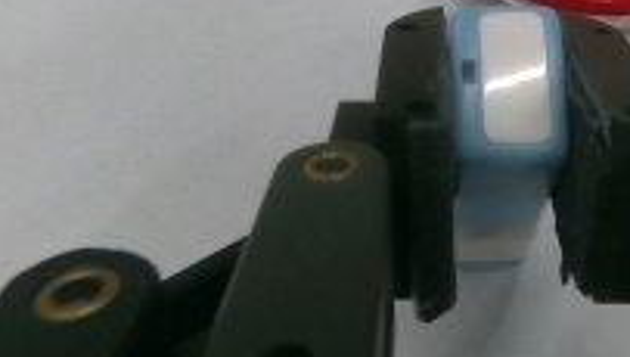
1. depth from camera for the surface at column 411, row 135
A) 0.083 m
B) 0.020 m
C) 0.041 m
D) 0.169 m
A
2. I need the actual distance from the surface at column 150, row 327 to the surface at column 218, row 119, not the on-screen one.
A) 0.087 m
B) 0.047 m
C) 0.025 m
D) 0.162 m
A
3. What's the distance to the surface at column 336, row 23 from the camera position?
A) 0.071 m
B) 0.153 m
B
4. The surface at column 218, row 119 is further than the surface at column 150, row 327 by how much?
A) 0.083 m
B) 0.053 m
A
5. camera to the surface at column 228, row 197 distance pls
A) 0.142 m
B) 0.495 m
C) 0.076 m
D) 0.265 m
A
